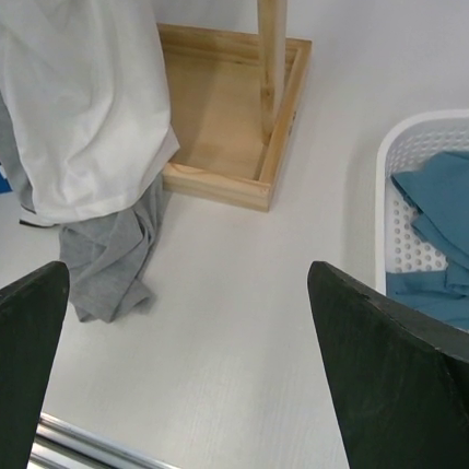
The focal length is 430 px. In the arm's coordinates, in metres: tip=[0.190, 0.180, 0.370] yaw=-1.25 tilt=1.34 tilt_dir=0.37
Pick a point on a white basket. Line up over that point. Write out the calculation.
White basket: pixel (428, 135)
Where the gripper would land: (247, 373)
Gap right in the image ≈ 0.218 m
Gap up in the image ≈ 0.241 m
Image right, in the arm's axes = (cos(yaw), sin(yaw)) = (cos(-1.25), sin(-1.25)) = (0.315, -0.949)
Image up, in the arm's axes = (-sin(yaw), cos(yaw)) = (0.949, 0.315)
Move = gap right × image right + gap up × image up = 0.218 × (0.315, -0.949) + 0.241 × (0.949, 0.315) = (0.297, -0.131) m
Target = tip + move = (0.190, 0.180) + (0.297, -0.131) = (0.487, 0.049) m
Distance to move = √(0.297² + (-0.131)²) = 0.325 m
Lined up before the move (within 0.02 m)? 0.325 ≥ 0.02, so no
